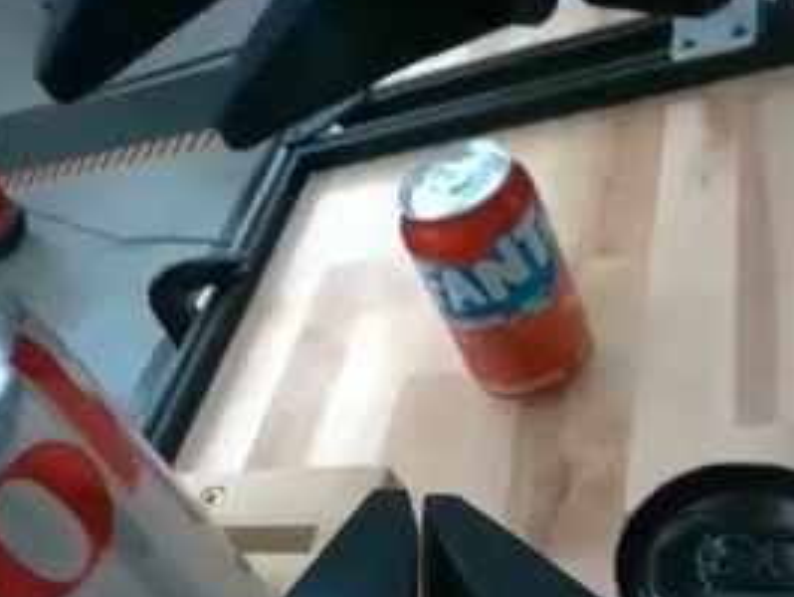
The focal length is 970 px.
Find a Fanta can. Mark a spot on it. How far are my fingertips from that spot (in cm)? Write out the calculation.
Where the fingertips would meet: pixel (417, 533), depth ≈ 11.0 cm
Fanta can: pixel (496, 267), depth ≈ 43.4 cm
Forward = object depth − fingertip depth = 43.4 − 11.0 = 32.4 cm
Right of the fingertips ≈ 6.6 cm
Down from the fingertips ≈ -6.3 cm
Distance = √(forward² + right² + down²) = √(32.4² + 6.6² + (-6.3)²) = 33.7 cm
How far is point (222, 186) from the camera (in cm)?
271.8
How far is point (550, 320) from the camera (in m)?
0.461
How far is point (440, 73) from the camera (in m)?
0.741
